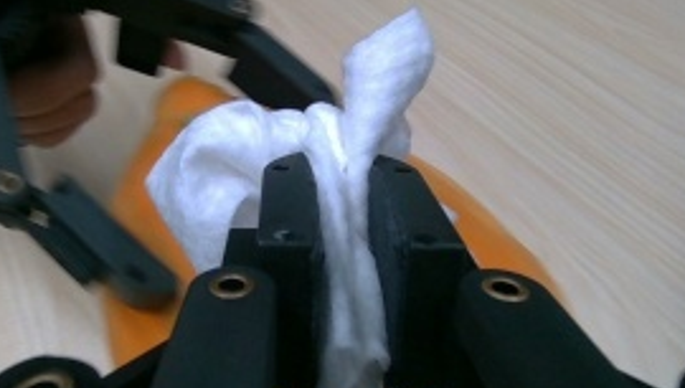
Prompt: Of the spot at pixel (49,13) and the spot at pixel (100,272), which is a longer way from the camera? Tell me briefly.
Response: Probably the spot at pixel (49,13).

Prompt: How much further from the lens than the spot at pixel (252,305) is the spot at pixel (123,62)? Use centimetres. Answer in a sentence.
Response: My estimate is 12.8cm.

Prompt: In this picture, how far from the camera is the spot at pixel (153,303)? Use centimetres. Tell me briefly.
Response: Depth: 10.9cm.

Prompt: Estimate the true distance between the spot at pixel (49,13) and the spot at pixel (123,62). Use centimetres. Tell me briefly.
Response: Around 4.0cm.

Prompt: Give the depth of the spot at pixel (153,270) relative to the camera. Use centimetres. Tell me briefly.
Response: 10.8cm.

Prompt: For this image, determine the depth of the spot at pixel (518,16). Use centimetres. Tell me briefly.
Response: Depth: 36.4cm.

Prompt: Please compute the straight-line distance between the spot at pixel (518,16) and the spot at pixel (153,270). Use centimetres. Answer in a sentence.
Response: They're about 32.5cm apart.

